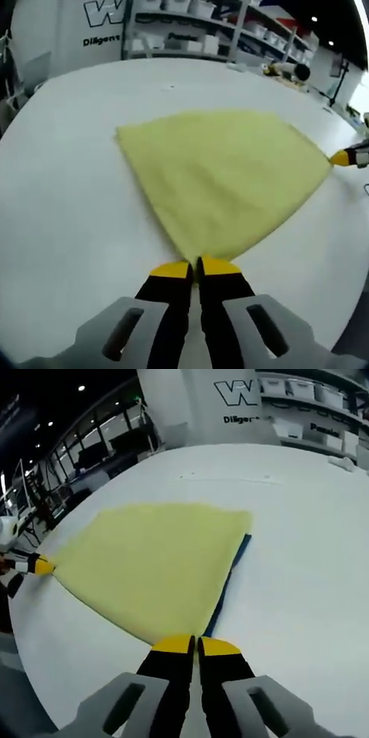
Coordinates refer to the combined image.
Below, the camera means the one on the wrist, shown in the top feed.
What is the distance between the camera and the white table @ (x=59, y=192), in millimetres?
About 146 millimetres
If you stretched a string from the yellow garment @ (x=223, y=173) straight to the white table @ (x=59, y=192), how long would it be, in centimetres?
About 19.1 centimetres
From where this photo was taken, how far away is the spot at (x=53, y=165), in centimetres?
About 17.0 centimetres
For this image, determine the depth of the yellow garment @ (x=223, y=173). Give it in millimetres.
About 175 millimetres
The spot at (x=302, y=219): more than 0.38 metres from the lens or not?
No
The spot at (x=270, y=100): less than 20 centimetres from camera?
No
